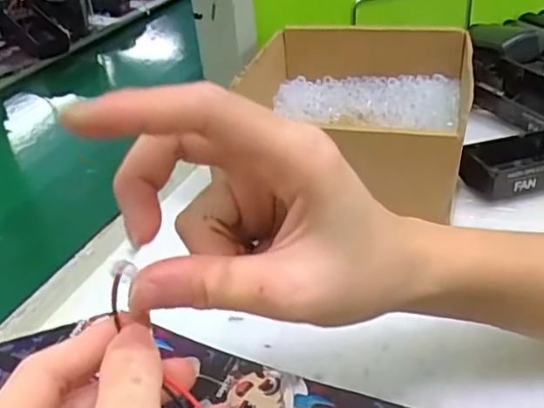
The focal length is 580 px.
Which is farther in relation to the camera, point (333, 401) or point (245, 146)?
point (333, 401)

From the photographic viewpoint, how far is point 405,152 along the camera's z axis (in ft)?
1.177

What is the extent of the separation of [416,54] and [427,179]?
0.218 meters

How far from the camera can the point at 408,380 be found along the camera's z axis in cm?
28.1

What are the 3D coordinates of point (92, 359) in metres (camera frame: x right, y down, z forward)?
(-0.055, 0.048, 0.179)

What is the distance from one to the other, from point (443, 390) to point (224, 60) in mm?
349

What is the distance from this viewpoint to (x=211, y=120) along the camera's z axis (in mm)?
170

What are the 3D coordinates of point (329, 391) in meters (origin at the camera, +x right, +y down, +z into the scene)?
(0.028, 0.091, 0.283)

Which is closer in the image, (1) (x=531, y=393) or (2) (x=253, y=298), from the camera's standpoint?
(2) (x=253, y=298)

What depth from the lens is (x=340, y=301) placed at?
19.1cm

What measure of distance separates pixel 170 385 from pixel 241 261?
4.7 centimetres

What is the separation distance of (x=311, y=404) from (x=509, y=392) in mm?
94

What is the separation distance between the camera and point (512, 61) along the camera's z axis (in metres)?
0.508

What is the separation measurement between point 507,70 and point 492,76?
0.022 metres

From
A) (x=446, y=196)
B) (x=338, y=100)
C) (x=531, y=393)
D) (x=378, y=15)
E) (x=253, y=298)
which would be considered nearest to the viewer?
(x=253, y=298)

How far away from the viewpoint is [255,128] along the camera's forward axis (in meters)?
0.174

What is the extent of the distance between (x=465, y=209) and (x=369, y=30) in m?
0.203

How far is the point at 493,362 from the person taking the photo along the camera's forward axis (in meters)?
0.288

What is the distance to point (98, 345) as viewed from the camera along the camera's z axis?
0.595ft

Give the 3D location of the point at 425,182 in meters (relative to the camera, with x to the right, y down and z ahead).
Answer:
(0.096, -0.013, 0.366)

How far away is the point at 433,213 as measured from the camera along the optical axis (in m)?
0.372

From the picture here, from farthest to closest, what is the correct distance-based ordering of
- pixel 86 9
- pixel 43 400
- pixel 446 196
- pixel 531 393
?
pixel 86 9 → pixel 446 196 → pixel 531 393 → pixel 43 400

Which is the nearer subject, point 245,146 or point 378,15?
point 245,146
